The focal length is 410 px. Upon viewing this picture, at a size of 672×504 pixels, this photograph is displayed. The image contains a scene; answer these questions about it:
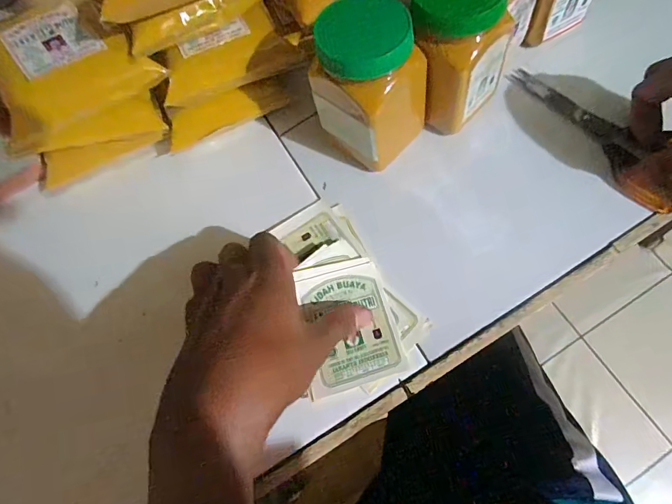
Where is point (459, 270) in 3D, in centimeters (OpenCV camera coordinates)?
(9.1, 1.3, 28.9)

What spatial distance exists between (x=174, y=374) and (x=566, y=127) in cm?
34.2

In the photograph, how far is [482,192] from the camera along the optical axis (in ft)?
1.028

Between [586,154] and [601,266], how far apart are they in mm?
102

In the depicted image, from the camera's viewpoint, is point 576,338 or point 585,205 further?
point 576,338

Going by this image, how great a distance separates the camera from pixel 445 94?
0.303m

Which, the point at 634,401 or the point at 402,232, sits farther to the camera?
the point at 634,401

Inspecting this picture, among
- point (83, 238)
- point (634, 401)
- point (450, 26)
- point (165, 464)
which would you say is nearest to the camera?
point (165, 464)

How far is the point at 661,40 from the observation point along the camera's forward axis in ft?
1.305

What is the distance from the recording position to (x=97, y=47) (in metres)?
0.304

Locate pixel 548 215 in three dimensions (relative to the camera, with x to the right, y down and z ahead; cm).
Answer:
(16.4, -2.8, 29.9)

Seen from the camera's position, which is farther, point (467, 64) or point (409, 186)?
point (409, 186)

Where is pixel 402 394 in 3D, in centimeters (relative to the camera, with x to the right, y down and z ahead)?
(4.4, 9.4, 26.4)

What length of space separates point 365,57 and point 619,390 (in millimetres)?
1002

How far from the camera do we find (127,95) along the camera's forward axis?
32.6 cm

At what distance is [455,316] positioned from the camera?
279mm

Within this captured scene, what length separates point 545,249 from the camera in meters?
0.287

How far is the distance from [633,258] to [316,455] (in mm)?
1139

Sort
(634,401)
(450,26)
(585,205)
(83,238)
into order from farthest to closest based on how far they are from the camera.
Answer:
(634,401)
(83,238)
(585,205)
(450,26)

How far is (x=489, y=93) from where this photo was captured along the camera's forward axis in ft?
1.080

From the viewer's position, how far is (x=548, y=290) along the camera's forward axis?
0.901ft

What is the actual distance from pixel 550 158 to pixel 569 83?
0.075 m

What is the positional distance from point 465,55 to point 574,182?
13.2 cm
